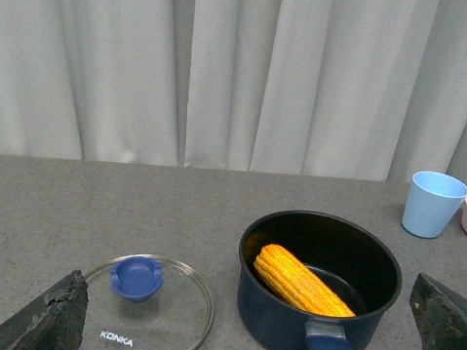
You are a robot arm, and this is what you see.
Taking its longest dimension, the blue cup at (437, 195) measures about 10.3cm.
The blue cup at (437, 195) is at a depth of 54.6cm.
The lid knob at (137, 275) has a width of 5.3cm.
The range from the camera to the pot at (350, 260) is 47.1cm.
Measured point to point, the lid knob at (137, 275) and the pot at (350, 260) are 25.4cm apart.
